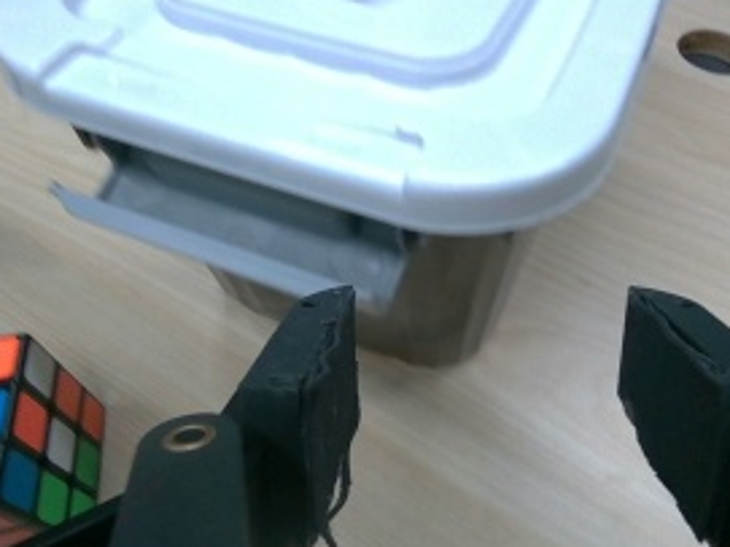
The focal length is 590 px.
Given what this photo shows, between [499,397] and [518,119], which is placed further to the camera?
[499,397]

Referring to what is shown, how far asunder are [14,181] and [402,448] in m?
0.24

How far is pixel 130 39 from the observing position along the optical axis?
0.16 meters

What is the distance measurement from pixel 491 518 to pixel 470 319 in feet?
0.24

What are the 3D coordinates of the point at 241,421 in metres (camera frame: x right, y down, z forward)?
(-0.015, 0.018, 0.072)

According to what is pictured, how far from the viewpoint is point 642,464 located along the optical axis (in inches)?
8.23

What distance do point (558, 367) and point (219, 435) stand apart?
19.4 cm

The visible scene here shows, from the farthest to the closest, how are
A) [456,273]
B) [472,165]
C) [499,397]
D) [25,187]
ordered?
[25,187], [499,397], [456,273], [472,165]

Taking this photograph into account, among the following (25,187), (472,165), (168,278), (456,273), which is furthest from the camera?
(25,187)

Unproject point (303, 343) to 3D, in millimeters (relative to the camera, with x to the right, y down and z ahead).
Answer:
(-8, 10, 83)

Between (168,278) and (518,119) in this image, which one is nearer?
(518,119)

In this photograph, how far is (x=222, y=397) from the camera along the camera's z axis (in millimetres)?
242

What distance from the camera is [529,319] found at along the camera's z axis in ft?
0.82

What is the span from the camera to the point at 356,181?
0.12 metres

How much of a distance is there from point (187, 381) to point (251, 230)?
11.2 centimetres

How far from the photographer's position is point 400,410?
9.10 inches

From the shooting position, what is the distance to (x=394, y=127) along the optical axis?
130 millimetres

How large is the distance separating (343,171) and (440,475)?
0.14m

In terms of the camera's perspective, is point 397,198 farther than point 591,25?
No

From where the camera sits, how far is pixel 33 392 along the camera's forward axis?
0.634 feet

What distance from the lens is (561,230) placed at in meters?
0.28

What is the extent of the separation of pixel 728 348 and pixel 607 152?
67mm

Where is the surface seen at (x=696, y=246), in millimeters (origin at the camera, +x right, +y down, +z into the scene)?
(160, -13, 266)
